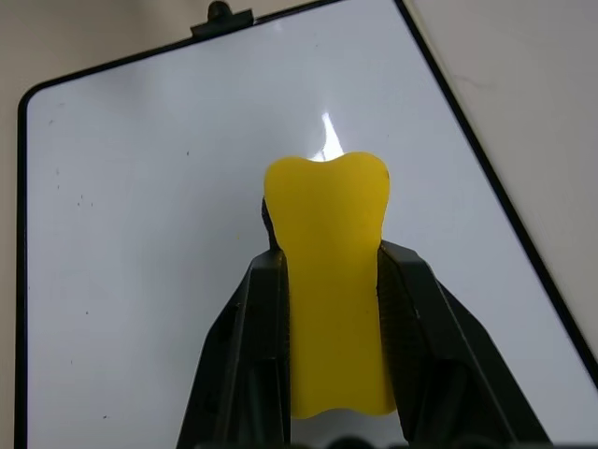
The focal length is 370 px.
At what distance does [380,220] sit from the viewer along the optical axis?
0.307 ft

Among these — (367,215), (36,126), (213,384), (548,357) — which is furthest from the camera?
(36,126)

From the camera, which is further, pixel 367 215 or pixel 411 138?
pixel 411 138

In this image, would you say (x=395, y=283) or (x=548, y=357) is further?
(x=548, y=357)

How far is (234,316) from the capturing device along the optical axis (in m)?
0.072

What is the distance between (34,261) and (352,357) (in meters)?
0.139

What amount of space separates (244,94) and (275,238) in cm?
9.9

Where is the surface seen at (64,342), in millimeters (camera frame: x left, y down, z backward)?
(88, 45, -139)

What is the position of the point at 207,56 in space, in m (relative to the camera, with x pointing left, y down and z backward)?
(0.042, -0.081, -0.178)

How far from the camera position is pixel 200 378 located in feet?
0.205

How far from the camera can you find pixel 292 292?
0.089 meters

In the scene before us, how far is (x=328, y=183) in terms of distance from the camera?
96mm

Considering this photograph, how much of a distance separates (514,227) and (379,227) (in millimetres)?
78

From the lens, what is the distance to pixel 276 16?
18.2 cm

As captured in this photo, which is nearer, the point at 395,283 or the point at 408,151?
the point at 395,283

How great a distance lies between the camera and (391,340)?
0.080 metres

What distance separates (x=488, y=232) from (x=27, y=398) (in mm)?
183

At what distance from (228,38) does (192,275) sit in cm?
11.7

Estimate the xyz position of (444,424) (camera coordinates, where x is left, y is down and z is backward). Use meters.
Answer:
(-0.027, 0.036, -0.065)

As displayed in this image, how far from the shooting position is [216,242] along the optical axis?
5.77 inches

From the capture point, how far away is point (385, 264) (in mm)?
86

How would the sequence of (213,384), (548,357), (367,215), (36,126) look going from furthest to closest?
(36,126) > (548,357) > (367,215) > (213,384)

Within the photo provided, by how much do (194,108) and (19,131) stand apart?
0.279 feet
